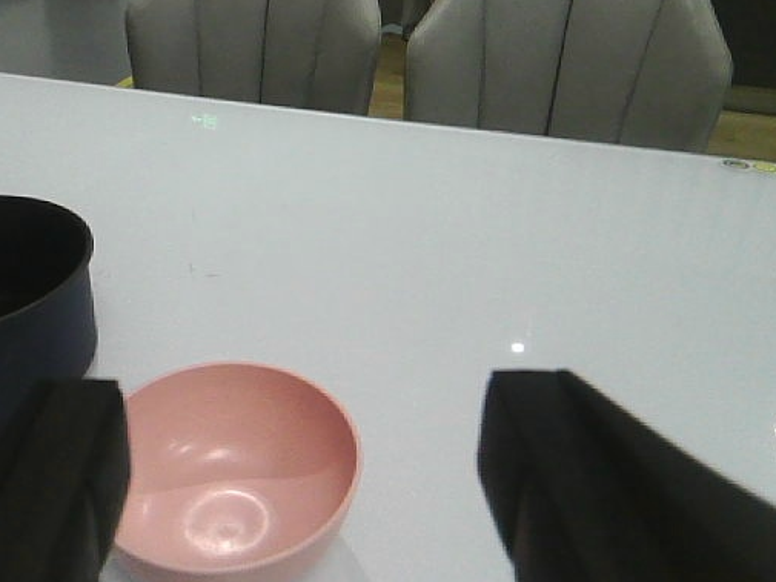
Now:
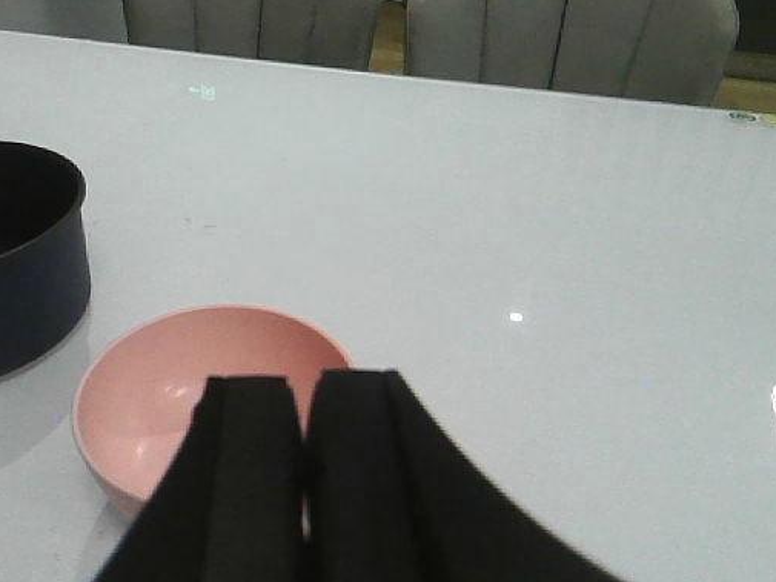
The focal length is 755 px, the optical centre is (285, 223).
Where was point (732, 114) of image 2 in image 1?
[726, 161]
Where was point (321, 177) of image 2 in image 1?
[323, 225]
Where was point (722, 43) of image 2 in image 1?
[717, 86]
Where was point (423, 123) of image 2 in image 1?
[422, 170]
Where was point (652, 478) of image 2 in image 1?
hidden
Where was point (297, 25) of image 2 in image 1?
[299, 65]
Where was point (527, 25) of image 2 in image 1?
[525, 67]
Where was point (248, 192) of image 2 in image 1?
[251, 240]
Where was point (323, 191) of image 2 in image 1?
[324, 239]
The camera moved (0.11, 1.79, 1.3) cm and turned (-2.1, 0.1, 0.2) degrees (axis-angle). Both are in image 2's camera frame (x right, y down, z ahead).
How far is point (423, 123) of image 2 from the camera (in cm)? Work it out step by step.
Same point in image 1: (422, 170)
Lens distortion: small
With the camera's turn undone = (422, 170) rotated by (2.1, -0.1, -0.2) degrees = (421, 142)
Shift in y = 142 - 123 = 19 px
Pixels from centre = 142 - 223 = -81 px
Depth = (focal length · move down - pixels from centre · move ahead) / shift = (755 · 1.79 - (-81) · 1.3) / 19 = (1351.45 - (-105.3)) / 19 = 1456.75 / 19 = 76.7 cm
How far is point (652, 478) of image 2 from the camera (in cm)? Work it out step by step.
Same point in image 1: hidden, so can't triangulate
Depth by eye ≈ 38.9 cm
